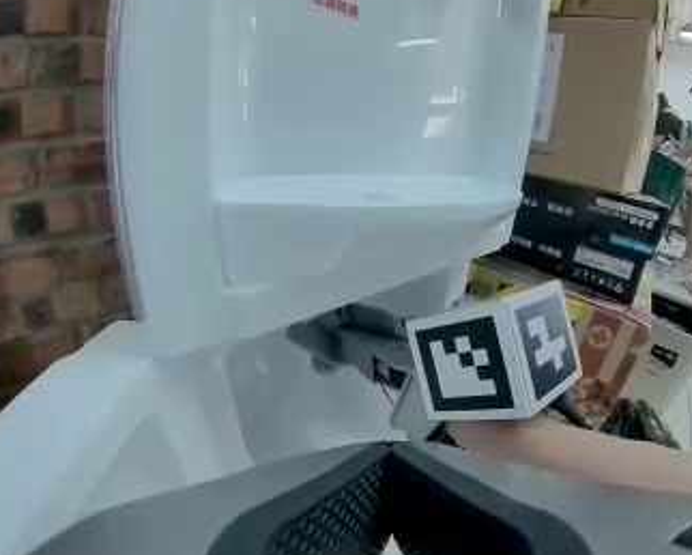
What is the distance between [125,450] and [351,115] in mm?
179

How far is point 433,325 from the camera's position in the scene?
0.577 feet

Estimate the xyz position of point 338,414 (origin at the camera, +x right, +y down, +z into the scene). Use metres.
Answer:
(-0.015, 0.212, 0.486)

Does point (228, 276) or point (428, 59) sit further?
point (428, 59)

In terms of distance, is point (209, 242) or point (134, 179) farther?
point (209, 242)

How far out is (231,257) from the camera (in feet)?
0.387

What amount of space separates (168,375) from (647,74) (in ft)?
1.687

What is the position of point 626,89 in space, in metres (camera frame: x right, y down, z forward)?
(0.321, -0.224, 0.260)

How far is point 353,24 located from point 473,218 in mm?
119

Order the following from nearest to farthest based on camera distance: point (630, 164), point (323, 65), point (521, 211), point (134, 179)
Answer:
point (134, 179) → point (323, 65) → point (630, 164) → point (521, 211)

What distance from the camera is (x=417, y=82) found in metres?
0.183

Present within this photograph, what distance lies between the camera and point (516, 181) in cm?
25.3

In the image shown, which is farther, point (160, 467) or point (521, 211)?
point (521, 211)

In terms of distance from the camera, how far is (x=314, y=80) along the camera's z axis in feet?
0.462

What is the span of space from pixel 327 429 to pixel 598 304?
0.446 meters

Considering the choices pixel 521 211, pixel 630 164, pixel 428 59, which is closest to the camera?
pixel 428 59

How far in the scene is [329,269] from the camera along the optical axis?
0.142m

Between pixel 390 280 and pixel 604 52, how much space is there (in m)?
0.402

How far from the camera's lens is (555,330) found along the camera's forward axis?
0.162m

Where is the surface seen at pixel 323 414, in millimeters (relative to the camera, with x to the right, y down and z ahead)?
(-37, 203, 467)

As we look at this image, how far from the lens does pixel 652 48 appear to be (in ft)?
0.753

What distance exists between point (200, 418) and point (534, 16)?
0.361 meters

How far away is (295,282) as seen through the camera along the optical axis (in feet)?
0.444
